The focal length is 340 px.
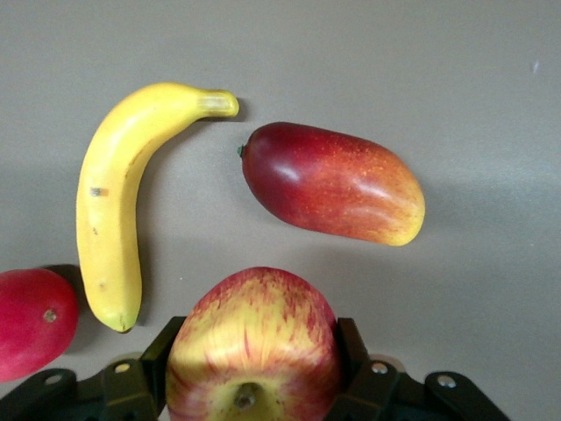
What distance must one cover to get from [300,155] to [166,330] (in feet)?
0.373

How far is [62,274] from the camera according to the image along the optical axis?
0.275 metres

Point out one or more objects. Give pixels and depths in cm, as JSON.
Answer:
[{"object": "apple", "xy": [254, 346], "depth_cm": 11.3}]

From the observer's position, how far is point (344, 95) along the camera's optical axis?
0.241 metres

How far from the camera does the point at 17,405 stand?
0.092 meters

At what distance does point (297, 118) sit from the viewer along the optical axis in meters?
0.246

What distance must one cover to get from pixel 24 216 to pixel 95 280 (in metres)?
0.100

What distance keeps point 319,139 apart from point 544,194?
169 millimetres

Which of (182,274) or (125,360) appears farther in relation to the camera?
(182,274)

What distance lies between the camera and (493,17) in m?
0.228

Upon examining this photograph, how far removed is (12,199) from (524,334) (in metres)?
0.408

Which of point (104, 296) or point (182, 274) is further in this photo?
point (182, 274)

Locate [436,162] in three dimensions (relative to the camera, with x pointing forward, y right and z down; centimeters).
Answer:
(24.0, 10.9, -3.7)

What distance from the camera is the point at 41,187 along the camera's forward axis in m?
0.269

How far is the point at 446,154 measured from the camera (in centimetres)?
23.9

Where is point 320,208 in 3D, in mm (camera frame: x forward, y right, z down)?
(198, 22, -3)

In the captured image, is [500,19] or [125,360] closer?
[125,360]

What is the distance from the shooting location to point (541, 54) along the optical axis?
22.8 centimetres
